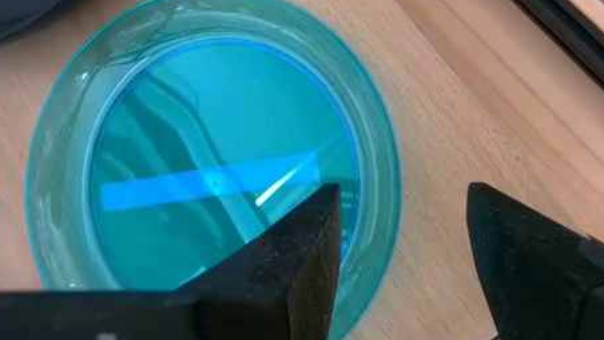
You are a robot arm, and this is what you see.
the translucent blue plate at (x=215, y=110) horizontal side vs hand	Left
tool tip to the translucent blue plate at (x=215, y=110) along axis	7.7 centimetres
